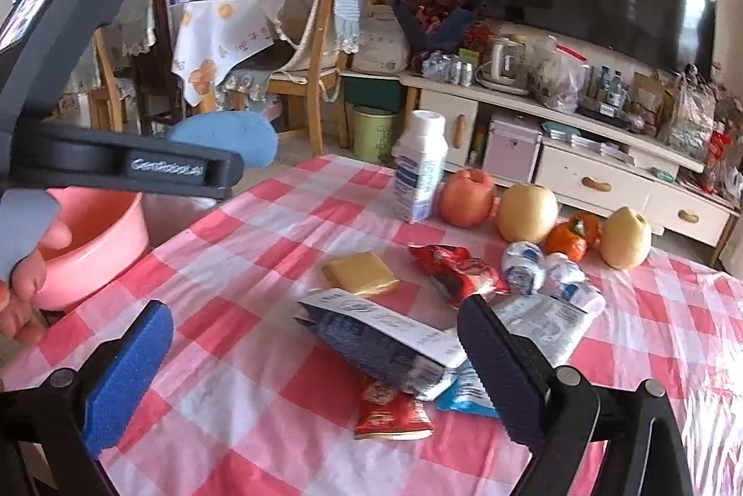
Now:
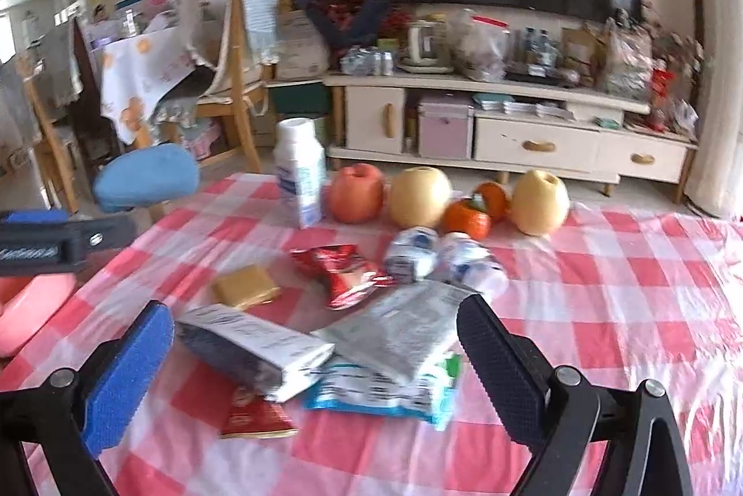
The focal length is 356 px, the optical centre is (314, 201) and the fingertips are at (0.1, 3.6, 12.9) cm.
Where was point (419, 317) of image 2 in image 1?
[542, 327]
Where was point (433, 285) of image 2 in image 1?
[546, 299]
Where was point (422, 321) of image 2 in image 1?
[546, 331]
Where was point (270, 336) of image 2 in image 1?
[415, 330]
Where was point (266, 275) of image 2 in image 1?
[384, 265]
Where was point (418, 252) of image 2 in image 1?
[534, 265]
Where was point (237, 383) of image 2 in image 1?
[373, 377]
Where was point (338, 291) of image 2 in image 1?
[466, 292]
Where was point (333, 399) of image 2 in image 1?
[469, 400]
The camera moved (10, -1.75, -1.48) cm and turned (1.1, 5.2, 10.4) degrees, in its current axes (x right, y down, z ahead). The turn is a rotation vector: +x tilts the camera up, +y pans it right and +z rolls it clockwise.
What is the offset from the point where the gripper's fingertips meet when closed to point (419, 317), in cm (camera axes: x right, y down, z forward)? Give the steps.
Match in image 1: (542, 327)
Lens distortion: too large to triangulate
Estimated depth ≈ 27.1 cm
Right of the camera ≈ 8.6 cm
Down from the camera ≈ 9.4 cm
From the fingertips = (right, down, depth) − fingertips = (8.6, 9.4, 27.1) − (0.1, 3.6, 12.9) = (8.5, 5.8, 14.2) cm
Would closing now pinch that exact spot? no
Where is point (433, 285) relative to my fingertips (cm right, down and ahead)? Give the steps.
Match in image 1: (546, 299)
Lens distortion: too large to triangulate
Estimated depth ≈ 31.4 cm
Right of the camera ≈ 11.2 cm
Down from the camera ≈ 7.8 cm
From the fingertips = (right, down, depth) − fingertips = (11.2, 7.8, 31.4) − (0.1, 3.6, 12.9) = (11.1, 4.2, 18.5) cm
Would closing now pinch that exact spot? no
